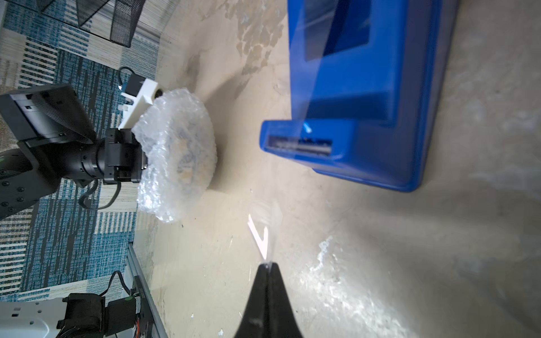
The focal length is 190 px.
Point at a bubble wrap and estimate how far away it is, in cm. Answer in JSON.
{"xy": [173, 131], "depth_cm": 16.9}
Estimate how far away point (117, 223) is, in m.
0.693
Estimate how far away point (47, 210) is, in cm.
58.0
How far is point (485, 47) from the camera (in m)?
0.084
